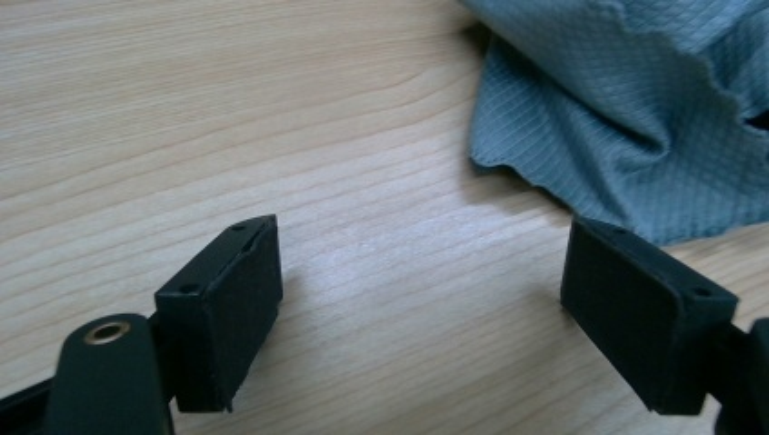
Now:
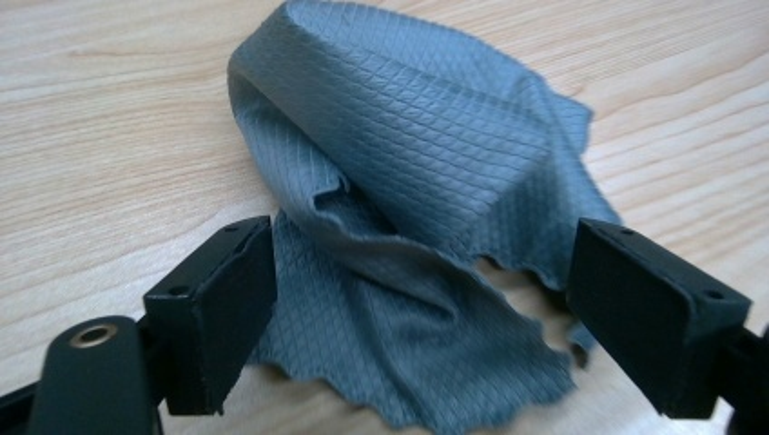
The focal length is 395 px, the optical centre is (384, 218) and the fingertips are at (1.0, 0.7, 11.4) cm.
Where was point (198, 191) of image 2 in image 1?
[404, 55]
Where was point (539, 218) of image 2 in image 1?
[739, 62]
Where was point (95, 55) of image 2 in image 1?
out of view
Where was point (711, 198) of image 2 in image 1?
out of view
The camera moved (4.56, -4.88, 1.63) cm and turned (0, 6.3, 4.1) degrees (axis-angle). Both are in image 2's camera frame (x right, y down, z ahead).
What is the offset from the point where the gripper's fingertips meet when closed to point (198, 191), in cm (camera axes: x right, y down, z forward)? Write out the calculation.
In image 1: (404, 55)
Lens distortion: small
Without the rotation = (404, 55) rotated by (0, -6.3, -4.1) degrees = (349, 55)
Disparity in x = 349 - 198 = 151 px
Pixels from centre = 349 - 384 = -35 px
Depth = (focal length × move right - pixels from centre × move ahead) / disparity = (395 × 4.56 - (-35) × 1.63) / 151 = (1801.2 - (-57.05)) / 151 = 1858.25 / 151 = 12.3 cm
Right of the camera = (x - centre x) × depth / focal length = (198 - 384) × 12.3 / 395 = -5.8 cm
Down from the camera = (y - centre y) × depth / focal length = (191 - 218) × 12.3 / 395 = -0.8 cm
From the fingertips = (right, down, depth) - fingertips = (-5.8, -0.8, 12.3) - (1.0, 0.7, 11.4) = (-6.8, -1.5, 0.9) cm
Between the fingers? no
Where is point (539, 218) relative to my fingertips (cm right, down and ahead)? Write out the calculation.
In image 1: (739, 62)
Lens distortion: small
Without the rotation = (739, 62) rotated by (0, -6.3, -4.1) degrees = (657, 54)
Disparity in y = 54 - 218 = -164 px
Pixels from centre = 54 - 218 = -164 px
Depth = (focal length × move down - pixels from centre × move ahead) / disparity = (395 × (-4.88) - (-164) × 1.63) / (-164) = (-1927.6 - (-267.32)) / (-164) = -1660.28 / (-164) = 10.1 cm
Right of the camera = (x - centre x) × depth / focal length = (539 - 384) × 10.1 / 395 = 4.0 cm
Down from the camera = (y - centre y) × depth / focal length = (218 - 218) × 10.1 / 395 = 0.0 cm
From the fingertips = (right, down, depth) - fingertips = (4.0, 0.0, 10.1) - (1.0, 0.7, 11.4) = (3.0, -0.7, -1.3) cm
Between the fingers? maybe
